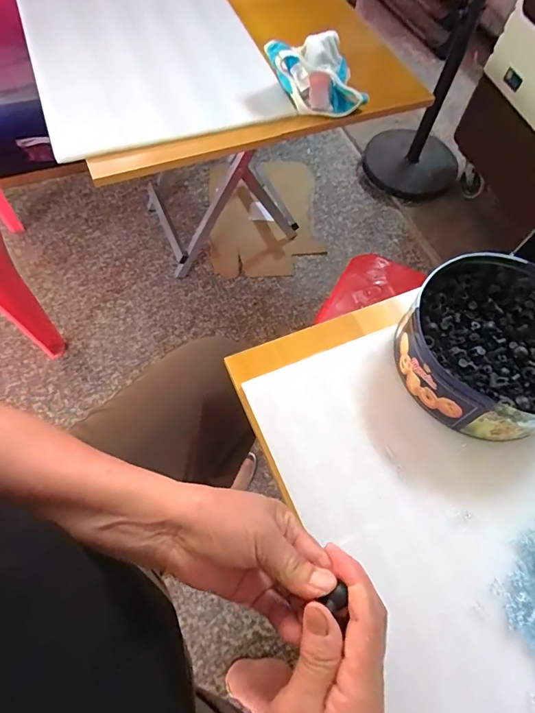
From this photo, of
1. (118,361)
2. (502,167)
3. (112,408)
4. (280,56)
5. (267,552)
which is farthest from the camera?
(502,167)

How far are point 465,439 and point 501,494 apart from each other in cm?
6.0

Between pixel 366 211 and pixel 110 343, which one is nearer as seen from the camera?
pixel 110 343

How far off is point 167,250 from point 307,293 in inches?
16.65

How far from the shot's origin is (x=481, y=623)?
35.3 cm

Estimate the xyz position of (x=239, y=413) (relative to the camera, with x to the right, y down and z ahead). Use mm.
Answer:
(-35, 70, 501)

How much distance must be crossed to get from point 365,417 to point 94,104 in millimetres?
1302

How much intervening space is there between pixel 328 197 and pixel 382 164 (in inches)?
8.03

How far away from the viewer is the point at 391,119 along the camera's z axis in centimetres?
137.7

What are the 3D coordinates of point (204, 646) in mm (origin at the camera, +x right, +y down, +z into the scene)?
(-117, 540, 760)

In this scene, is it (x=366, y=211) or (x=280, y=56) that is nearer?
(x=280, y=56)

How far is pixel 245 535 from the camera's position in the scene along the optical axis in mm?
257

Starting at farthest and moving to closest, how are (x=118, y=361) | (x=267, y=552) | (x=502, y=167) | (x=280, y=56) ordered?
(x=502, y=167) → (x=118, y=361) → (x=280, y=56) → (x=267, y=552)

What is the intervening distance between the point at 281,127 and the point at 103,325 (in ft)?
2.160

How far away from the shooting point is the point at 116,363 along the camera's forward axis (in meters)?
1.011

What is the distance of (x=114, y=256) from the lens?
46.14 inches

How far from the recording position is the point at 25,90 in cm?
113.0

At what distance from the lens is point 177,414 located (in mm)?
509

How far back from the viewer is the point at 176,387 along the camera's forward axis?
0.517m

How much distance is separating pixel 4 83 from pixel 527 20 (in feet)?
4.378

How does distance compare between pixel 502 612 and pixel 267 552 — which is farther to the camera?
pixel 502 612

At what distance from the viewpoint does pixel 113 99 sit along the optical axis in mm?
1251

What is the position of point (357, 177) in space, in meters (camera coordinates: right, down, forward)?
(0.298, -0.594, 1.357)
